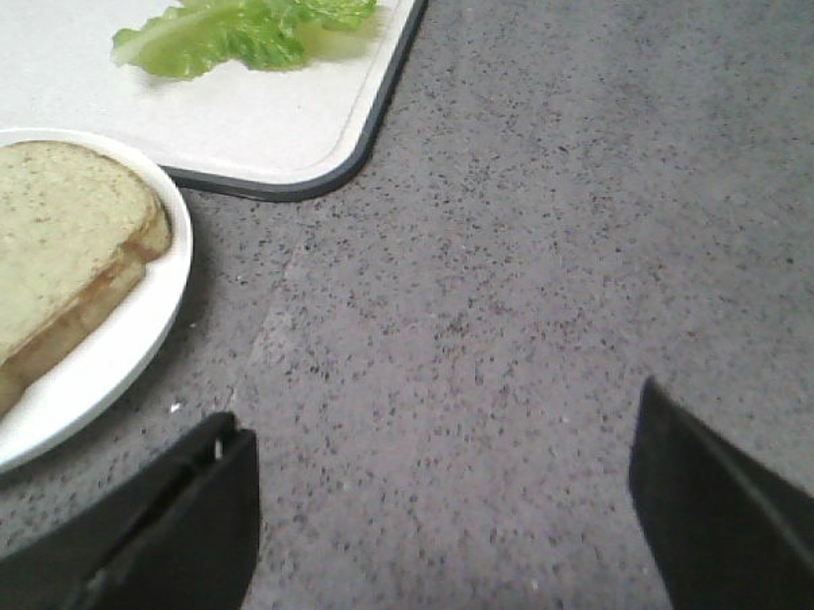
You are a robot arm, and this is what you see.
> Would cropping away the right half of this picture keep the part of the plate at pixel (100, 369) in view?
Yes.
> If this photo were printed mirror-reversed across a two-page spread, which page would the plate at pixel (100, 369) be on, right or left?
Right.
